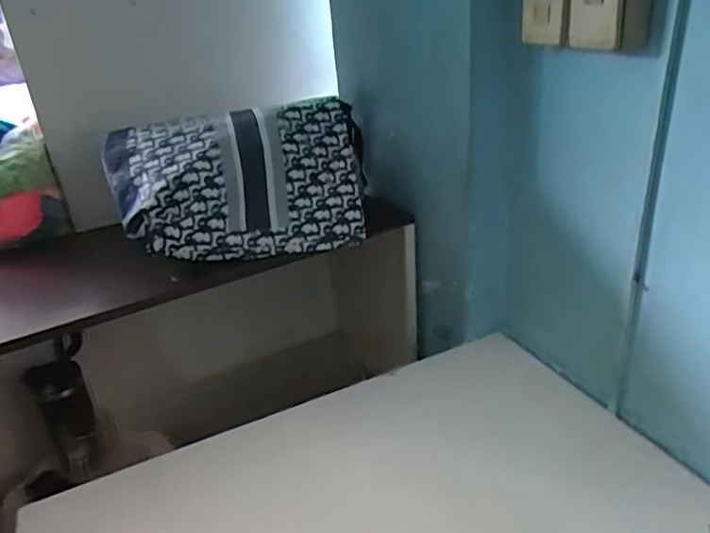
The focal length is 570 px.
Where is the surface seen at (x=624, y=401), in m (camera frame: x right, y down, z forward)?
(0.391, 0.195, 0.827)

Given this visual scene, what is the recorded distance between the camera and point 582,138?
0.853 meters

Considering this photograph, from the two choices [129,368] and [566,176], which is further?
[129,368]

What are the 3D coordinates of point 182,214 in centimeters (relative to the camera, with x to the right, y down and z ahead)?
(-25.4, -7.7, 84.0)

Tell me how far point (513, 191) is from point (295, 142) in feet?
1.170

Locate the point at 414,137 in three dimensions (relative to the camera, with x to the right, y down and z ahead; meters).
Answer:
(0.101, -0.218, 0.963)

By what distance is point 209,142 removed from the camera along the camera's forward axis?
2.793ft

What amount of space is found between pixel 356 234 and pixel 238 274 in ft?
0.630

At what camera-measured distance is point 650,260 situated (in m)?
0.709

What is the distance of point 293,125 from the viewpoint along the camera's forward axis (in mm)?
896

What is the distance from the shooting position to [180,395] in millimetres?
1270

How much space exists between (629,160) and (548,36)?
26.7 cm

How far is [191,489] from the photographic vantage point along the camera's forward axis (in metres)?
0.799

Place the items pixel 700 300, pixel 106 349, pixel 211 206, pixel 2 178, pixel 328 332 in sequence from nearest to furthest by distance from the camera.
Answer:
pixel 700 300, pixel 211 206, pixel 2 178, pixel 106 349, pixel 328 332

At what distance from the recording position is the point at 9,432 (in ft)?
3.608

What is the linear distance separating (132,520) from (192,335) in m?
0.446

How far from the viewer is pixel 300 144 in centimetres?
90.6

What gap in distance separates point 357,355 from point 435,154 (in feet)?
1.900

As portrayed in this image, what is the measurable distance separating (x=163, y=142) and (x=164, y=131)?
0.101 feet

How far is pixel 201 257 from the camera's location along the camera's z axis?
85.9cm

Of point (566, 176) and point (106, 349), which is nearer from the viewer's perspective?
point (566, 176)

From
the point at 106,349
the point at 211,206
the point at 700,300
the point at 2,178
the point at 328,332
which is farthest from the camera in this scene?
the point at 328,332

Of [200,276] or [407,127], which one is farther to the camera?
[407,127]
